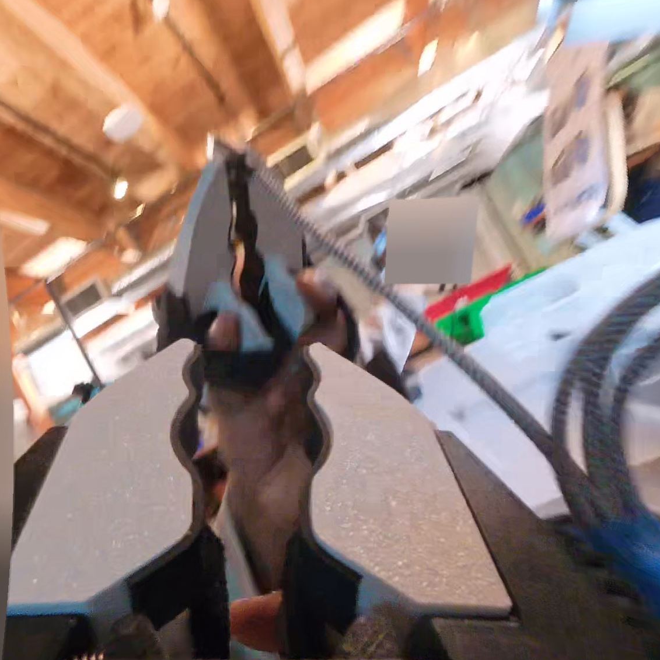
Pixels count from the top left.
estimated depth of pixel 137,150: 4.30 m
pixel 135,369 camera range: 0.10 m
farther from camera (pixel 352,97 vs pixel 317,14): pixel 352,97
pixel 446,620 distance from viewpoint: 0.06 m
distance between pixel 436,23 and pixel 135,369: 5.49 m
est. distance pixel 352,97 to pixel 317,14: 1.13 m
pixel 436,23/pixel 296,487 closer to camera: pixel 296,487
